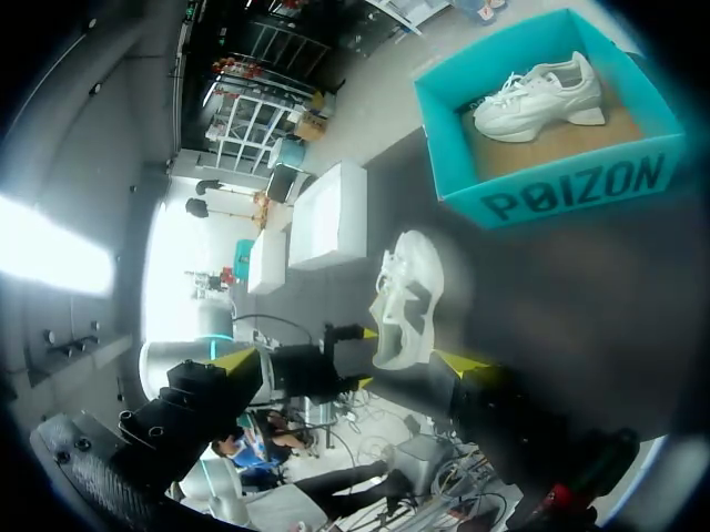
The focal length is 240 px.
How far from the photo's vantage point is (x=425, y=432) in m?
1.060

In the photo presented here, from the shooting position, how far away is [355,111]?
2360 millimetres

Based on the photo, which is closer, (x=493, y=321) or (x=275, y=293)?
(x=493, y=321)

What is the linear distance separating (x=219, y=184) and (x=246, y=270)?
3370 mm

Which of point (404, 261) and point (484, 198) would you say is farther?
point (404, 261)

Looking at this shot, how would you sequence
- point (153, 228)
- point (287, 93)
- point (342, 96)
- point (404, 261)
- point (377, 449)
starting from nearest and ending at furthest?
point (404, 261) < point (377, 449) < point (287, 93) < point (342, 96) < point (153, 228)

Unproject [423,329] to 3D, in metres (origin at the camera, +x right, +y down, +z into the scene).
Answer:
(0.148, 0.122, 0.431)

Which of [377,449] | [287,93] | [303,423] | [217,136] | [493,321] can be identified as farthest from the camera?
[217,136]

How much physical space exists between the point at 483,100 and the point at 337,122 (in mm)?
2877

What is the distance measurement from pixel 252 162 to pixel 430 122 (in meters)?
5.203

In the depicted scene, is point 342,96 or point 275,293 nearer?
point 275,293

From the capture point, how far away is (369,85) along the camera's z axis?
7.089 feet

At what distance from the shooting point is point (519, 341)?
11.61 inches

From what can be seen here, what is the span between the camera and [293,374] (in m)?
0.310

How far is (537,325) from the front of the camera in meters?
0.274

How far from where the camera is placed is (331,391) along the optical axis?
13.10 inches

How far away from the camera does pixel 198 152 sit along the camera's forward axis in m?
3.978

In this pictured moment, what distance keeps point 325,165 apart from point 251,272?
1.935 meters

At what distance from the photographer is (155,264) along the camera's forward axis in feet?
10.921

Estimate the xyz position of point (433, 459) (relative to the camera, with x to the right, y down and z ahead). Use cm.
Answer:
(42.7, 95.6, 81.4)

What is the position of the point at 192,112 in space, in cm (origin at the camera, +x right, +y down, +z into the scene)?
(-328.0, -328.1, 331.6)

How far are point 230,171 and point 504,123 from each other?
17.122 ft

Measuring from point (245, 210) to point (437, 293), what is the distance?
479.7 centimetres
